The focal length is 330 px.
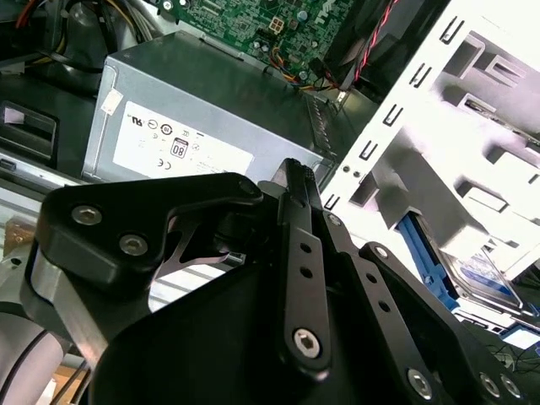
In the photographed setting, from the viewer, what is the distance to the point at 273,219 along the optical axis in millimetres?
115

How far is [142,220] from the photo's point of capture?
0.262ft

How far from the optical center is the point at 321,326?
6.8cm

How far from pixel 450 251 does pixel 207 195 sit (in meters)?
0.22

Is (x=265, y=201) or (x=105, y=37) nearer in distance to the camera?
(x=265, y=201)

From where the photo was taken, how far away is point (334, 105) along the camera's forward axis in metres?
0.30

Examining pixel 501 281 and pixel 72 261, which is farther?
pixel 501 281

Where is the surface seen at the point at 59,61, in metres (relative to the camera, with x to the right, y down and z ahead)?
(-0.193, -0.129, 0.304)

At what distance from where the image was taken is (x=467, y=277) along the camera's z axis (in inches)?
11.47

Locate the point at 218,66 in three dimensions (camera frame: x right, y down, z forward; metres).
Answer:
(-0.039, -0.105, 0.260)

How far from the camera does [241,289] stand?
0.08 metres

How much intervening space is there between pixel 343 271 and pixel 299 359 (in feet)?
0.14

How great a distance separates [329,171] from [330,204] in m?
0.02

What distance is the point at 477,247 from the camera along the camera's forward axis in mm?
249

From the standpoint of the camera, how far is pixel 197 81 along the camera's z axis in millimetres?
205

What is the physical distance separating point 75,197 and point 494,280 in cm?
35.5

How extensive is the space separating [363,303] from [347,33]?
0.676ft

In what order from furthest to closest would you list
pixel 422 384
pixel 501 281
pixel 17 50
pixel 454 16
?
pixel 501 281 > pixel 17 50 > pixel 454 16 > pixel 422 384

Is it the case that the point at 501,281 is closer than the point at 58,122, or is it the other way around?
the point at 58,122

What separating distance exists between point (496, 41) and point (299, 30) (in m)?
0.18

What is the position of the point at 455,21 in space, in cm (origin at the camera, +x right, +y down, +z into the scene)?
(8.2, -7.9, 14.6)

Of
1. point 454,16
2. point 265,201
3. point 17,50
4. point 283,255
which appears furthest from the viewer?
point 17,50

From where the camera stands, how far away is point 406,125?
1.128ft
